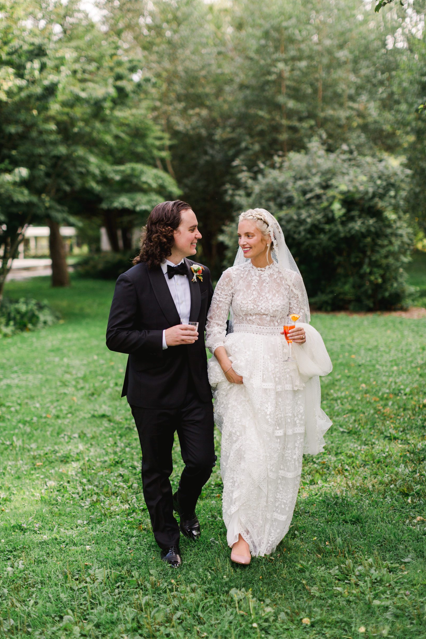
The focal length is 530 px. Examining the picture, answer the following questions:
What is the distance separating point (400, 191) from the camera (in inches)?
533

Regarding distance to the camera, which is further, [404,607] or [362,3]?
[362,3]

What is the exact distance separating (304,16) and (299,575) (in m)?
21.6

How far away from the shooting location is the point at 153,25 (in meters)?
24.4

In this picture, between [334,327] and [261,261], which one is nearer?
[261,261]

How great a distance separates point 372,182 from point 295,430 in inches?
432

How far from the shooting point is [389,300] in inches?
578

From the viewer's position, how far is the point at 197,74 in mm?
22784

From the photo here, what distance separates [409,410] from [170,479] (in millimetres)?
3178

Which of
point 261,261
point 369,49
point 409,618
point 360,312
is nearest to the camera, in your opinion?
point 409,618

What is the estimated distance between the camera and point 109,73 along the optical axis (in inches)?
586

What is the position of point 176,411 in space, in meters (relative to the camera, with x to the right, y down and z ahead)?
(-0.24, 0.62, 3.54)

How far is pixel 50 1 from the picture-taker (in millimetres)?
15269

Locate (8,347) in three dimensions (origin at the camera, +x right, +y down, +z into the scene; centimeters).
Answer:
(-455, 61, 1175)

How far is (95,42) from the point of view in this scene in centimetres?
1604

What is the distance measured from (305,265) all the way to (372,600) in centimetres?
1231

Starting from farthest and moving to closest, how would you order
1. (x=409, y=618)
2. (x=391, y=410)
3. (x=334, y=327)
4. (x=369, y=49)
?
(x=369, y=49) → (x=334, y=327) → (x=391, y=410) → (x=409, y=618)

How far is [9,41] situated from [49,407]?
803cm

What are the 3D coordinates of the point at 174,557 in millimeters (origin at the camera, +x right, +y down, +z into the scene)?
(-264, 1623, 3598)

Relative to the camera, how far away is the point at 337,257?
14.2 m

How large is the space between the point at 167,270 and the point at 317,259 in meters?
11.7

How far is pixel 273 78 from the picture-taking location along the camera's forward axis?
20.2 m

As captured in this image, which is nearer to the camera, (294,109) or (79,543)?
(79,543)
